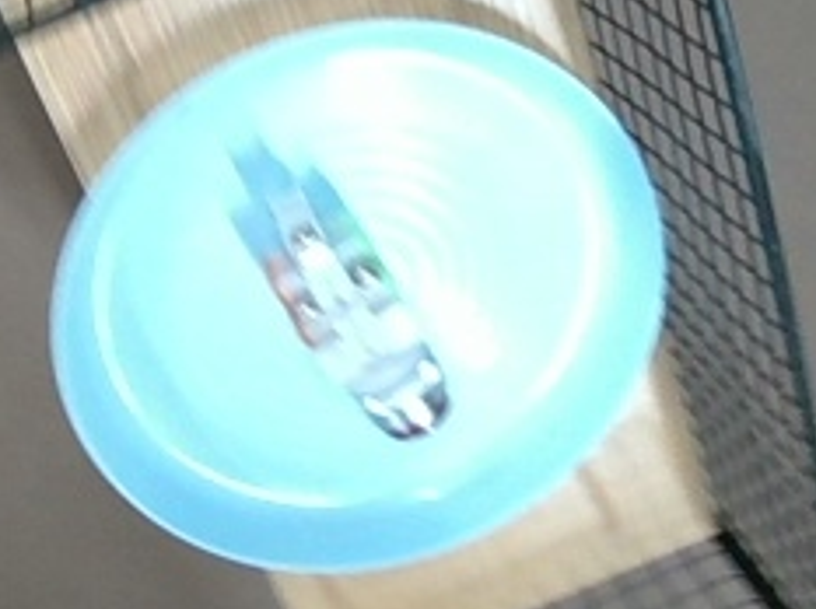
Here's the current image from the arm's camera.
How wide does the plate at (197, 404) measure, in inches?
Probably around 7.2 in.
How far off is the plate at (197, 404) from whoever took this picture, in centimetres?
Maybe 42.5 cm.
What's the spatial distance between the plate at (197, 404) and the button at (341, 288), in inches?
Just about 3.0 in.
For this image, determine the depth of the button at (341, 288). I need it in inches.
The camera is 14.8 in from the button at (341, 288).
